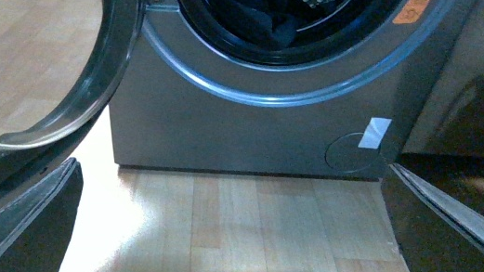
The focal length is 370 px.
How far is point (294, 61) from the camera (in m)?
0.690
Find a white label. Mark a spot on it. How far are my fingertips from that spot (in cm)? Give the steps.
Where the fingertips would meet: at (231, 172), depth ≈ 10.2 cm
White label: at (374, 133), depth ≈ 73.1 cm
Ahead = object depth - fingertip depth = 73.1 - 10.2 = 62.9 cm
Right of the fingertips ≈ 34.8 cm
Down from the fingertips ≈ 3.6 cm
Straight-line distance = sqrt(ahead^2 + right^2 + down^2) = sqrt(62.9^2 + 34.8^2 + 3.6^2) = 72.0 cm
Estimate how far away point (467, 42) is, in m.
0.624
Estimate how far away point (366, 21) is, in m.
0.651
